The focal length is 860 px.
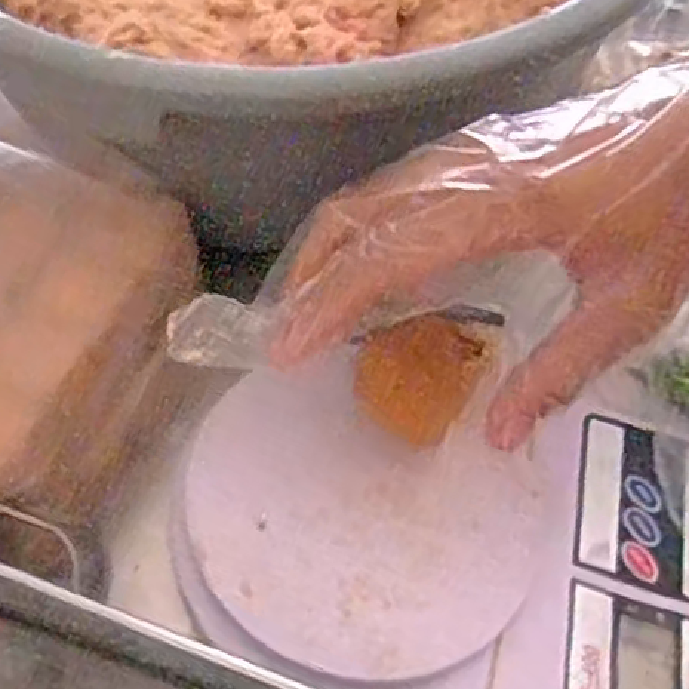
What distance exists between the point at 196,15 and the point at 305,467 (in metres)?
0.247

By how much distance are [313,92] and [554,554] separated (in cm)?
19.7

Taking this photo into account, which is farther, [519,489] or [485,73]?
[519,489]

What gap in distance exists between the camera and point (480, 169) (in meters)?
0.263

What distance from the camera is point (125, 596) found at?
36.8 centimetres

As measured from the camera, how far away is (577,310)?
0.925ft

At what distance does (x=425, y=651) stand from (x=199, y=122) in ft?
0.675

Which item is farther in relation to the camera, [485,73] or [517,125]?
[485,73]

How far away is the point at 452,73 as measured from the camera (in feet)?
0.993

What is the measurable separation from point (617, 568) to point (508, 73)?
0.633 feet

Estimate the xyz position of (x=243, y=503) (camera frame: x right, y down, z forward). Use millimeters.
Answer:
(-41, 61, 340)

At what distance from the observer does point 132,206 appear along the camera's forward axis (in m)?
0.314

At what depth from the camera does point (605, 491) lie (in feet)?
1.224

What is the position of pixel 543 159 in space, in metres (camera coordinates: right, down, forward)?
(0.057, -0.056, 0.261)

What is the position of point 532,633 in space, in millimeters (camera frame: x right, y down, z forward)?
(65, 103, 335)

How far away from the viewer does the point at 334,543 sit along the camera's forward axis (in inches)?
13.32

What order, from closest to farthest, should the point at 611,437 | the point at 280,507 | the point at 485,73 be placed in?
the point at 485,73
the point at 280,507
the point at 611,437

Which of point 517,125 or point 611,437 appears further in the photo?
point 611,437

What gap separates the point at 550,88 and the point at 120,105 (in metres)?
0.155

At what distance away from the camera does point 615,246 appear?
0.894ft

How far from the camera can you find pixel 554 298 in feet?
0.919

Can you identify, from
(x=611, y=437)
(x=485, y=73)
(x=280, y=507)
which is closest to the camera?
(x=485, y=73)

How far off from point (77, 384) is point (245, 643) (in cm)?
11.5
